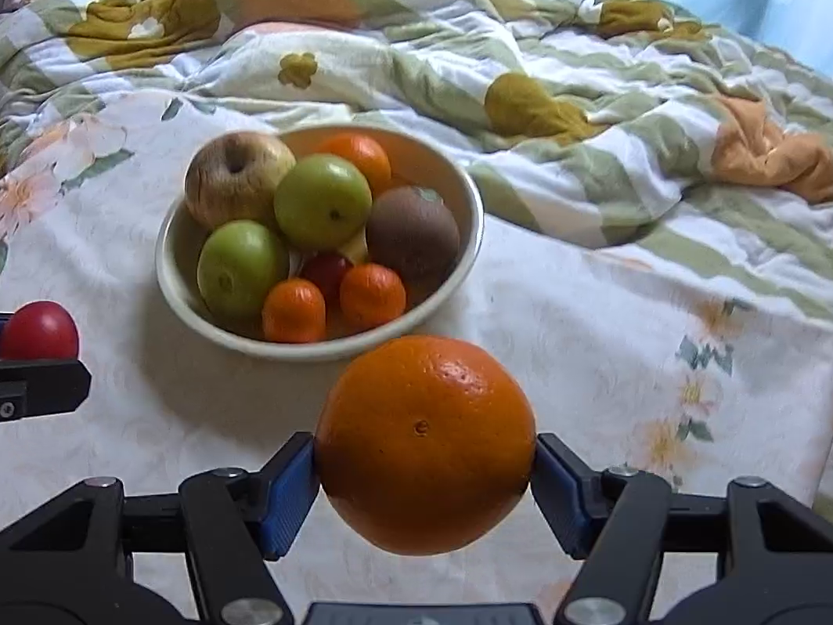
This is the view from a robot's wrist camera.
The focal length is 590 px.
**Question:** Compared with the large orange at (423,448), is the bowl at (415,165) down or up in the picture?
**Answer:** Up.

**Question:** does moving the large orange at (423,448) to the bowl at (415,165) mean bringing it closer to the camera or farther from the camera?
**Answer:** Farther.

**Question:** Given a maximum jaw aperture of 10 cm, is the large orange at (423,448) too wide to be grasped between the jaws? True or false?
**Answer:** False.

